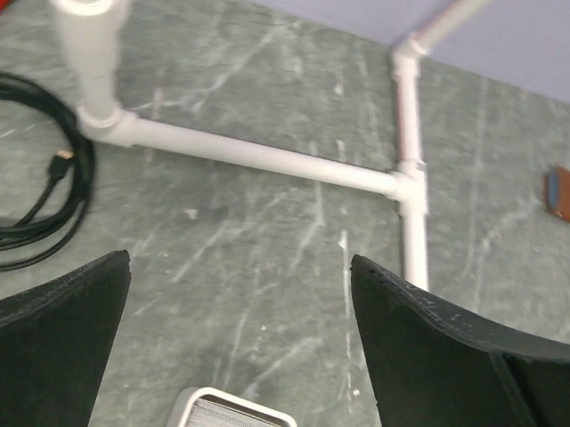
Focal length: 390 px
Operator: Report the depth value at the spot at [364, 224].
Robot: 46.8 cm
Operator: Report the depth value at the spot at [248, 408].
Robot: 30.8 cm
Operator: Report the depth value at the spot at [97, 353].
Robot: 11.6 cm
